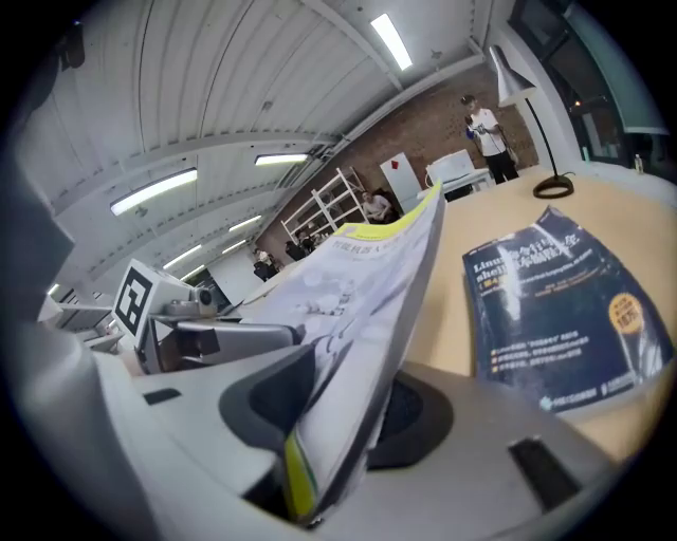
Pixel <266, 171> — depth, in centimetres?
319.9
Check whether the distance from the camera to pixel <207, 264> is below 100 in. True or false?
false
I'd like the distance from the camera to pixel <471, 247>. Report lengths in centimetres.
29.6
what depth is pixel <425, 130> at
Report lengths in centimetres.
231.5
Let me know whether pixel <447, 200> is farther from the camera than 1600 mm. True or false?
true
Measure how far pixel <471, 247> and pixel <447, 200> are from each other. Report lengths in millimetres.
2695
